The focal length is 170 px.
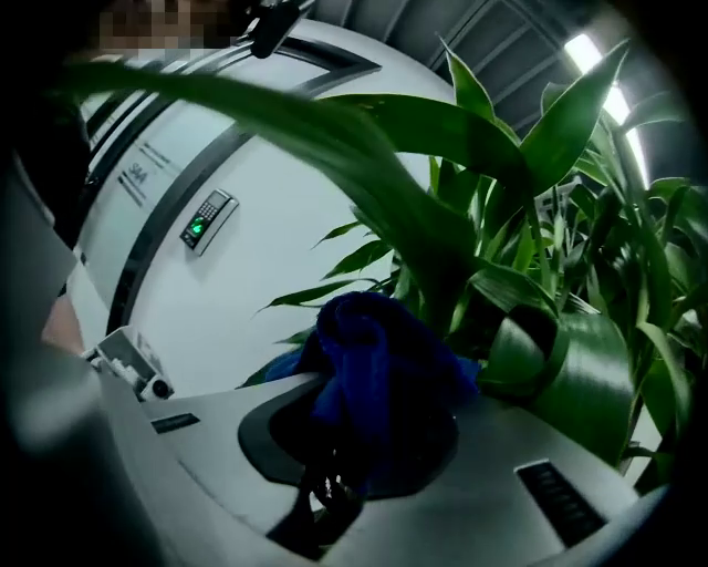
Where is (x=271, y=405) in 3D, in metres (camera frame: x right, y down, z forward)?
(-0.035, 0.051, 0.056)

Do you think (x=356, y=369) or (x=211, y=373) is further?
(x=211, y=373)

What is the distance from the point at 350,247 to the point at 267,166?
36.9 cm

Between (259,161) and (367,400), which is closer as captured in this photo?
(367,400)

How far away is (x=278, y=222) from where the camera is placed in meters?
0.428

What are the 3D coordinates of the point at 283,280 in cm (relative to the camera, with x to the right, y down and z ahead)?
(-19.2, -0.8, 42.7)

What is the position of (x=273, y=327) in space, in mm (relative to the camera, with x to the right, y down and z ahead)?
(-219, 117, 416)

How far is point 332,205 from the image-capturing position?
1.538 feet

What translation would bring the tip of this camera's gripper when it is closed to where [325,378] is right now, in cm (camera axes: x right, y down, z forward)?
(-0.9, -0.1, -2.2)

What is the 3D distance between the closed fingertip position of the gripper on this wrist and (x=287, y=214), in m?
0.453

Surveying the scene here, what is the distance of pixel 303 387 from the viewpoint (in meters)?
0.073

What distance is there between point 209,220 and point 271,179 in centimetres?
21.3

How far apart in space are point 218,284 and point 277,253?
0.611 ft

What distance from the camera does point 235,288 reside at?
39.3 cm

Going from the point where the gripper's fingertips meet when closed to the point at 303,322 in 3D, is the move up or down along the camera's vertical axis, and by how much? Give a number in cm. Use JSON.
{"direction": "down", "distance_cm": 5.3}

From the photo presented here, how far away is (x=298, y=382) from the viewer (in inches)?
3.02

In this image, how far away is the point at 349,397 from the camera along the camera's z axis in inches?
2.82

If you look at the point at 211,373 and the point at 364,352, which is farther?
the point at 211,373

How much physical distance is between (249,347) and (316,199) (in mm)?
459

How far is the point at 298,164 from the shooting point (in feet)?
1.461

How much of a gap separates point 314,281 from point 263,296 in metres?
0.143

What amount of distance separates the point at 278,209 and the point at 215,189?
0.200 meters

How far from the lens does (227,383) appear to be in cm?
36.9

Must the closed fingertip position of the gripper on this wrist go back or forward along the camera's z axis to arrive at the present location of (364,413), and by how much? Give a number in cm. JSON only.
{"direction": "back", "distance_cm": 3.8}

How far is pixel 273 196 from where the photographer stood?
1.397 ft
